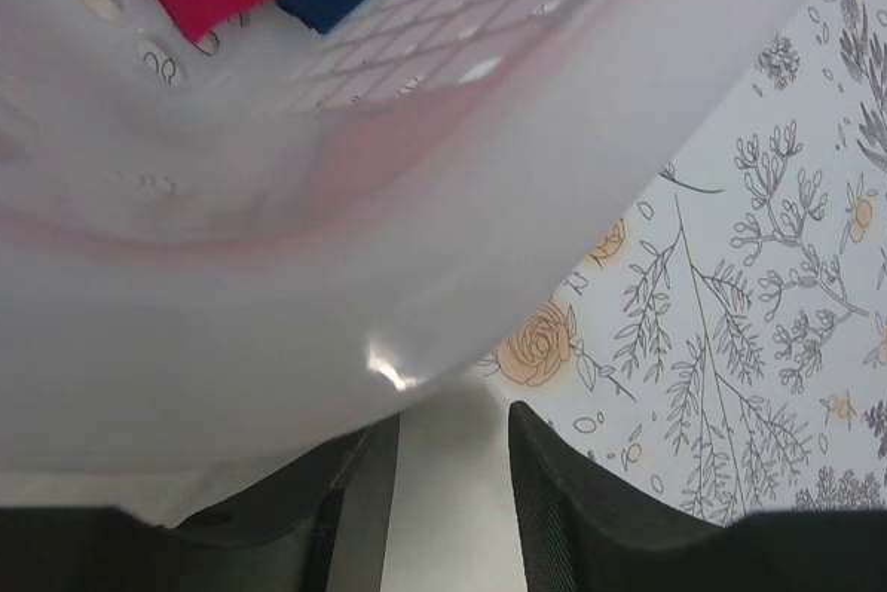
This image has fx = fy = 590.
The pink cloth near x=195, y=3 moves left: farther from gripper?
yes
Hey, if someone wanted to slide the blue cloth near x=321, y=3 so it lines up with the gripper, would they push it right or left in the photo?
right
